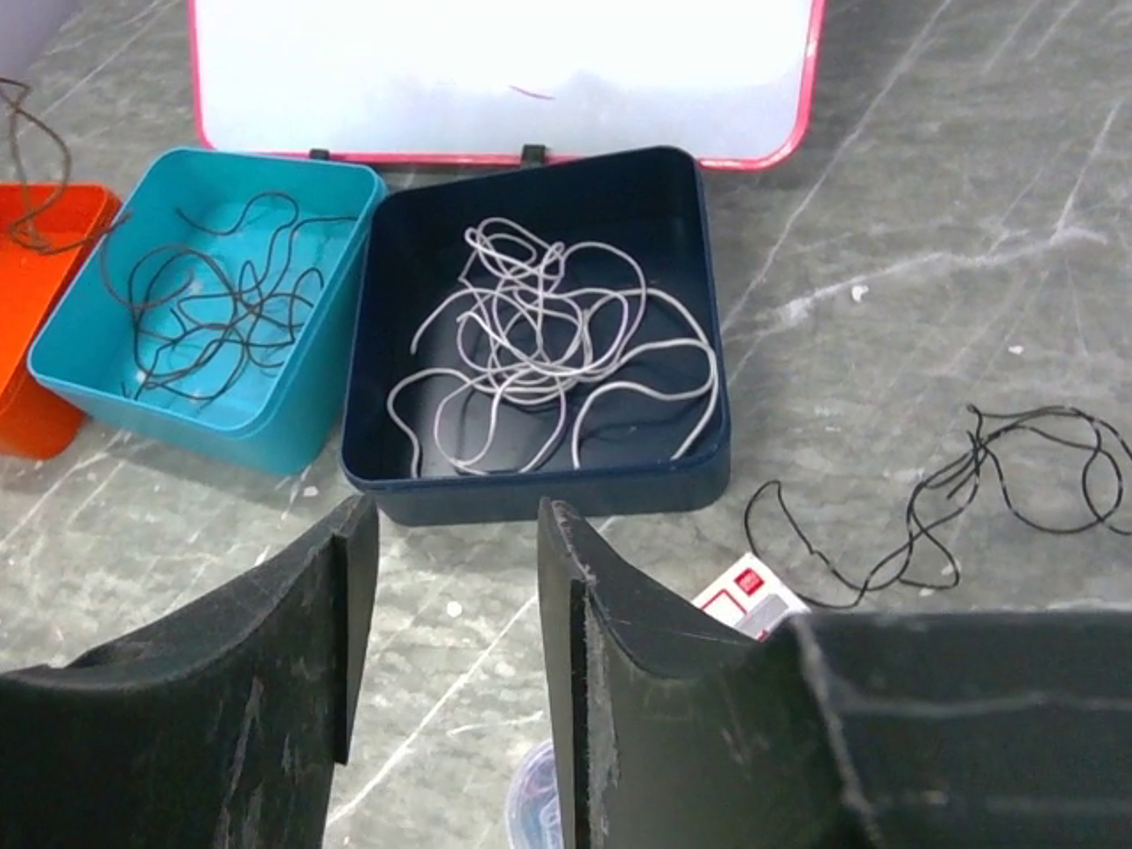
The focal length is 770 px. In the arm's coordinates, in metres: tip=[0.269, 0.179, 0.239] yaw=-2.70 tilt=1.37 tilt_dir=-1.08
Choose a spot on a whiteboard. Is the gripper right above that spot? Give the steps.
Whiteboard: at (381, 80)
Going straight down, the gripper lands at: (605, 698)
Offset right in the image: about -0.105 m
Offset up in the image: about 0.367 m
Image right, in the arm's axes = (cos(yaw), sin(yaw)) = (cos(-2.70), sin(-2.70)) = (-0.904, -0.427)
Image up, in the arm's axes = (-sin(yaw), cos(yaw)) = (0.427, -0.904)
Move = offset right * image right + offset up * image up = -0.105 * (-0.904, -0.427) + 0.367 * (0.427, -0.904) = (0.252, -0.287) m
Goal = tip + move = (0.269, 0.179) + (0.252, -0.287) = (0.521, -0.108) m
Distance to move = sqrt(0.252^2 + (-0.287)^2) = 0.382 m
Lined up (within 0.02 m)? 0.382 >= 0.02, so no
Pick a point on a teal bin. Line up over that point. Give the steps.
Teal bin: at (193, 344)
Going straight down, the gripper lands at: (605, 698)
Offset right in the image: about -0.254 m
Offset up in the image: about 0.233 m
Image right, in the arm's axes = (cos(yaw), sin(yaw)) = (cos(-2.70), sin(-2.70)) = (-0.904, -0.427)
Image up, in the arm's axes = (-sin(yaw), cos(yaw)) = (0.427, -0.904)
Move = offset right * image right + offset up * image up = -0.254 * (-0.904, -0.427) + 0.233 * (0.427, -0.904) = (0.329, -0.102) m
Goal = tip + move = (0.269, 0.179) + (0.329, -0.102) = (0.598, 0.077) m
Distance to move = sqrt(0.329^2 + (-0.102)^2) = 0.344 m
Lined up before moving (within 0.02 m)? 0.344 >= 0.02, so no
